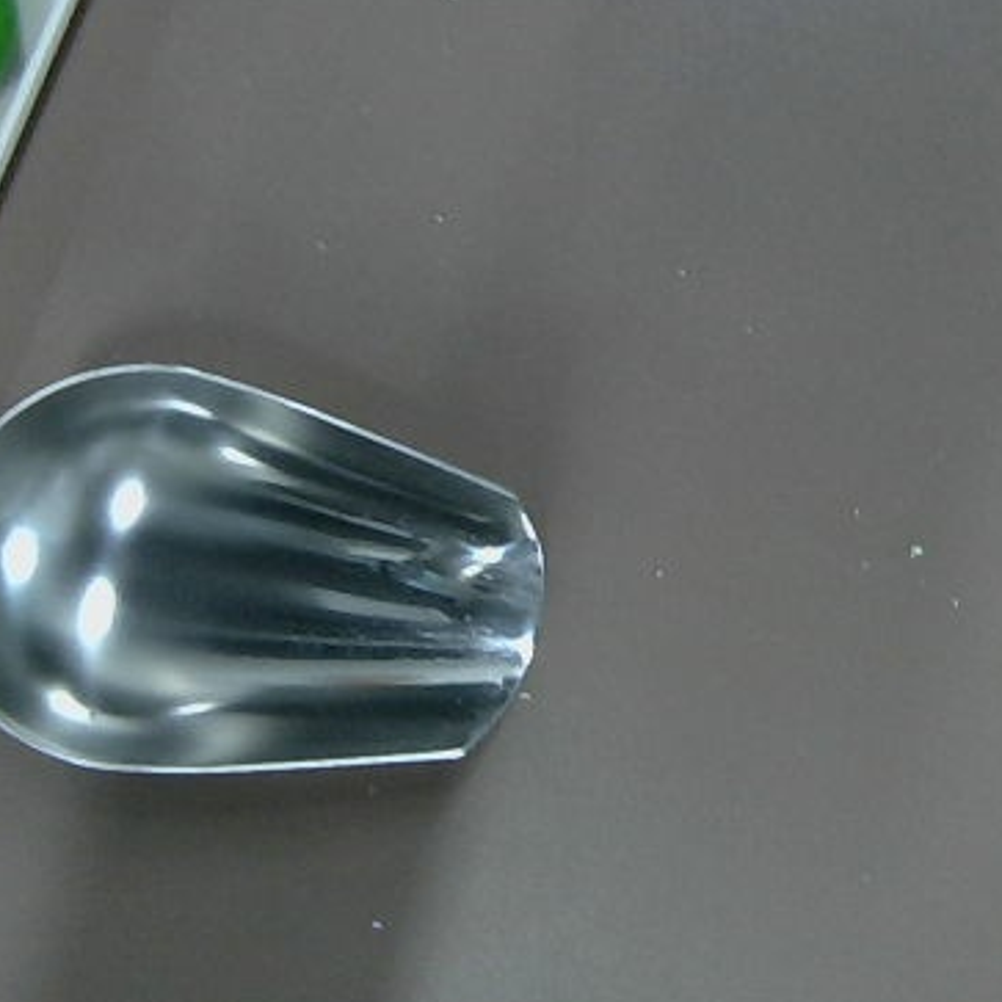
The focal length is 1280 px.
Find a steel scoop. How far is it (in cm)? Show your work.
Location: (233, 572)
Endpoints: (126, 368), (126, 768)
Apparent size = 768 − 368 = 400 px
True size ≈ 10.1 cm
Depth = focal length × true size / apparent size = 1280 × 10.1 / 400 = 32.3 cm
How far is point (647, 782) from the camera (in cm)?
34.6
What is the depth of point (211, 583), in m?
0.333
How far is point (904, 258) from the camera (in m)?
0.359
